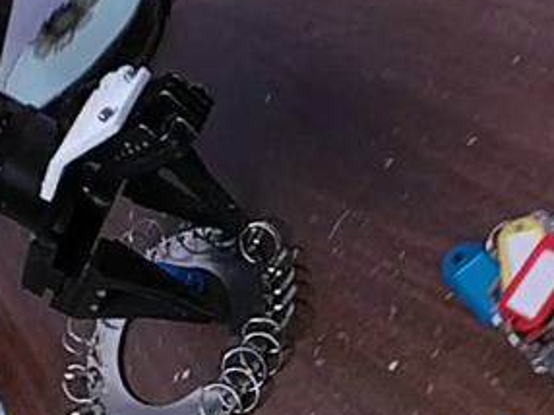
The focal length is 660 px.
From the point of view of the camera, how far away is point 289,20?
1.590ft

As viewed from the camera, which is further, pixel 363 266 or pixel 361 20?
pixel 361 20

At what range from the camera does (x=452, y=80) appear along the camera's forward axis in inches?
14.18

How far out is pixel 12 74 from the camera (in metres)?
0.684

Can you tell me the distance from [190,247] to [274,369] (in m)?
0.109

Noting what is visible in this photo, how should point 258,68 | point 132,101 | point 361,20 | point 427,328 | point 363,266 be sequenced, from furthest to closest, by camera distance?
point 258,68 > point 361,20 > point 363,266 > point 427,328 > point 132,101

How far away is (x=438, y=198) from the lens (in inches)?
12.71

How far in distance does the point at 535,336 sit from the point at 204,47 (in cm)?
37.1

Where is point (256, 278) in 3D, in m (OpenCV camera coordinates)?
(-0.011, 0.039, 0.361)

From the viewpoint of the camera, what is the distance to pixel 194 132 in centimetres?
26.8

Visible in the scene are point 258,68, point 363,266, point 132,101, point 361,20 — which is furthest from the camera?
point 258,68

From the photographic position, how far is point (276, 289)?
1.145ft

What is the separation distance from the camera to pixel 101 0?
0.686 metres

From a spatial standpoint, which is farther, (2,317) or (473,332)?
(2,317)

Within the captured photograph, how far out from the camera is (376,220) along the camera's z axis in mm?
337

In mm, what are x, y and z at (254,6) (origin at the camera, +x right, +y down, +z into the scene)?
(-21, -162, 522)

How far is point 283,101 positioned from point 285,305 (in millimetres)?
152

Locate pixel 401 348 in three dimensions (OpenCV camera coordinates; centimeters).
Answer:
(5.5, 6.4, 29.1)

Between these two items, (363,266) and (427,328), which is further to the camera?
(363,266)

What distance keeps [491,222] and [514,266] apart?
3.2 cm

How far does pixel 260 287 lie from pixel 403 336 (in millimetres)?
92

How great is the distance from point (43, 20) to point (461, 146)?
59.7cm

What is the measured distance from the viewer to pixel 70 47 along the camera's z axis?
668 mm
